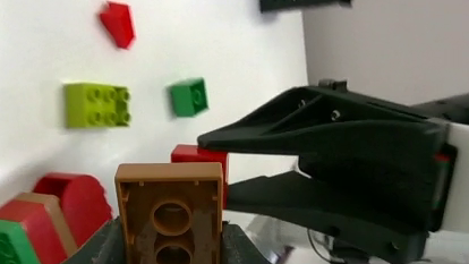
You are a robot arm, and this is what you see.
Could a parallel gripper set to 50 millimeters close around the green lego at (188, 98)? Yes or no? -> yes
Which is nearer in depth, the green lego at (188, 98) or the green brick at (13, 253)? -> the green brick
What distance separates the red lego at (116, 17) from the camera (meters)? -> 0.335 meters
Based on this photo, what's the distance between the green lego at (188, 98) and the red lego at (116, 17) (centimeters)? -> 11.0 centimeters
